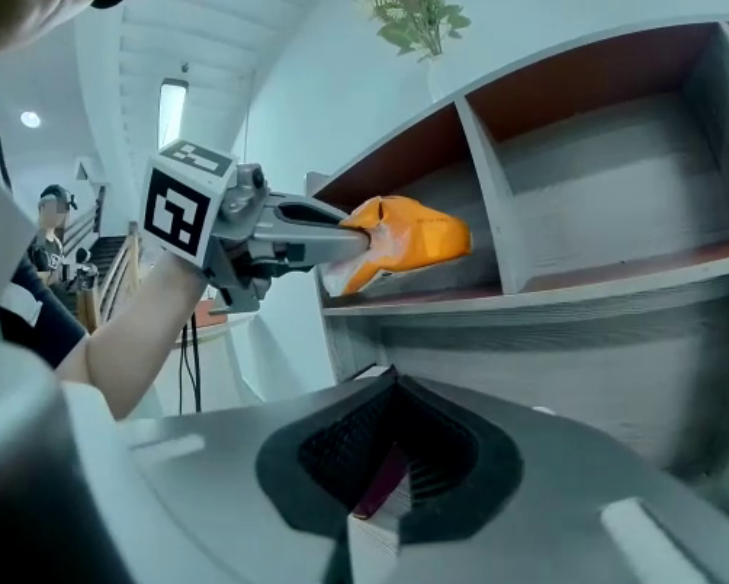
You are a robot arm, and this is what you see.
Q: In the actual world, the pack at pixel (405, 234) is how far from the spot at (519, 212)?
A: 0.195 meters
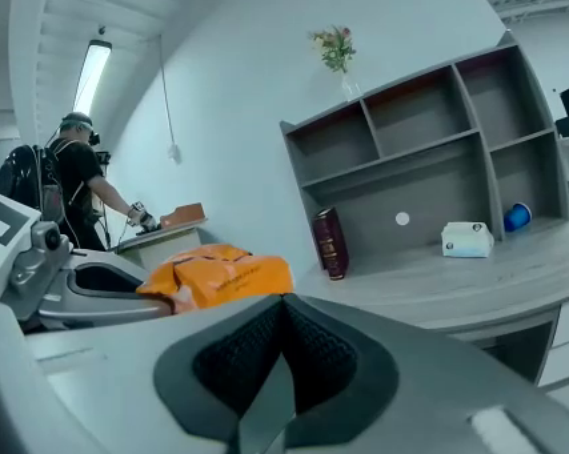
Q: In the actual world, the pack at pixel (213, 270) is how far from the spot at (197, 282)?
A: 0.017 meters
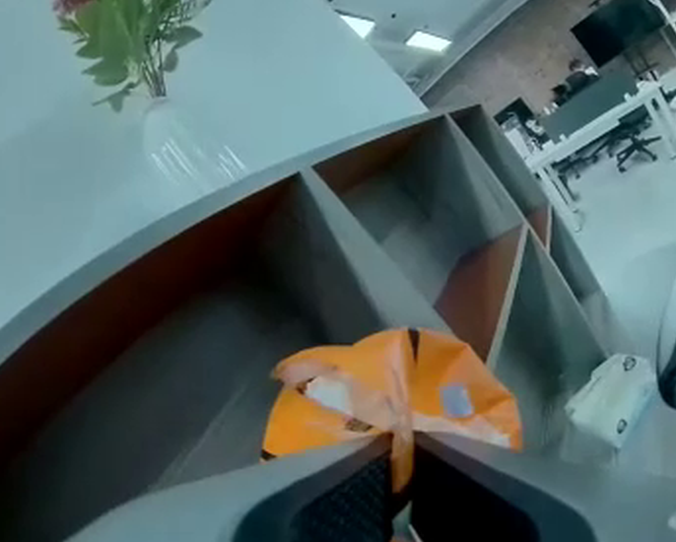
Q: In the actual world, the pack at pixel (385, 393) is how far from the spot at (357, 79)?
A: 0.650 meters
